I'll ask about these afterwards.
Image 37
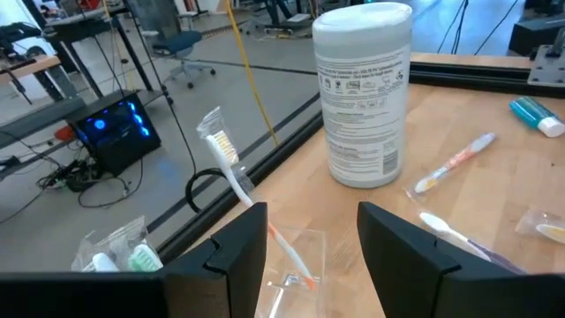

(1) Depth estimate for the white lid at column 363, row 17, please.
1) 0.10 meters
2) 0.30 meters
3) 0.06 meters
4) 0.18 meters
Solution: 2
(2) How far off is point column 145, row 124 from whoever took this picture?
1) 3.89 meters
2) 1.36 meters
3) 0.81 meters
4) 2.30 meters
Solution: 4
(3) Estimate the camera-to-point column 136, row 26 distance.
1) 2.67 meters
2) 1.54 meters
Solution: 1
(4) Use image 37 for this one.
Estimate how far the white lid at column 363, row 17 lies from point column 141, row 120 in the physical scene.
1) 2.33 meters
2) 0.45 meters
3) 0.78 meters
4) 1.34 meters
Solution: 1
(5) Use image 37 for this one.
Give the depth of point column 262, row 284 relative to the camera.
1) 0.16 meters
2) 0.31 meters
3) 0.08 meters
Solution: 2
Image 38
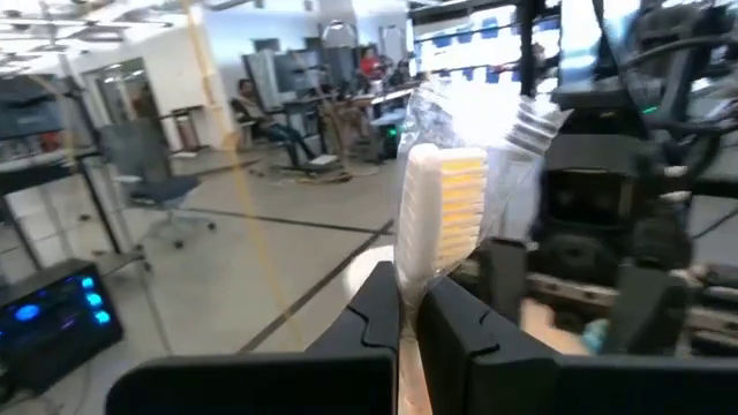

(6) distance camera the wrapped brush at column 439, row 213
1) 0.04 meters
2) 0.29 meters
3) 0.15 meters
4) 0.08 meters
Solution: 4
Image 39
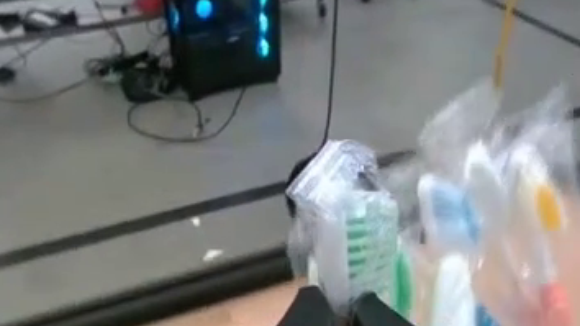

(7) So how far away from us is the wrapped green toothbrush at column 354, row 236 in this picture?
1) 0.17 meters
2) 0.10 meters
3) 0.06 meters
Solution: 2
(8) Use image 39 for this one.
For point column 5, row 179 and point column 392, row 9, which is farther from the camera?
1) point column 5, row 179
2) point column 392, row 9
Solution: 2
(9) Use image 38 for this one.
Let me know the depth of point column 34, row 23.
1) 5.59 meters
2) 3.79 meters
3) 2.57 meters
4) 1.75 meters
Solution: 2
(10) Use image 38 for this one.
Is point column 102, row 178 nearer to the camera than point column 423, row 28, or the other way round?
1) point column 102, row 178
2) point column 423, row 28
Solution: 1
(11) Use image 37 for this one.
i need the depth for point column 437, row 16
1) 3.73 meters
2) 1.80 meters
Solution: 1
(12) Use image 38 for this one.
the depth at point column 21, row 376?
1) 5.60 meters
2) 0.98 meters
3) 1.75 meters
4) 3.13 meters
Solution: 3
